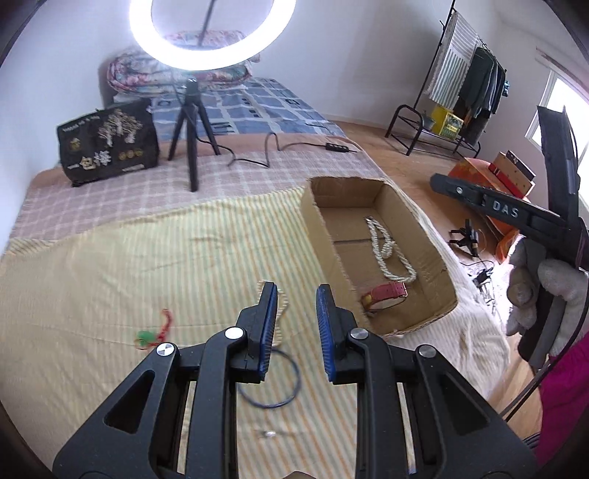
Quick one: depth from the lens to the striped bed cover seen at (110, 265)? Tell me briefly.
23.5 centimetres.
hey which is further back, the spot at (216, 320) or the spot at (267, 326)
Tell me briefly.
The spot at (216, 320), by depth.
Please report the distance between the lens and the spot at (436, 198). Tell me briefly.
Maybe 128.0 centimetres.
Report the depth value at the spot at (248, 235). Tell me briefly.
The spot at (248, 235) sits about 32.8 centimetres away.
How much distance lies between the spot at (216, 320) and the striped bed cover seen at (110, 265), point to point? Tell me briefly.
I'd say 17.6 centimetres.
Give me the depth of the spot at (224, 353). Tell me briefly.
6.6 centimetres.
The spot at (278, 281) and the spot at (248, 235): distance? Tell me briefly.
Approximately 8.5 centimetres.
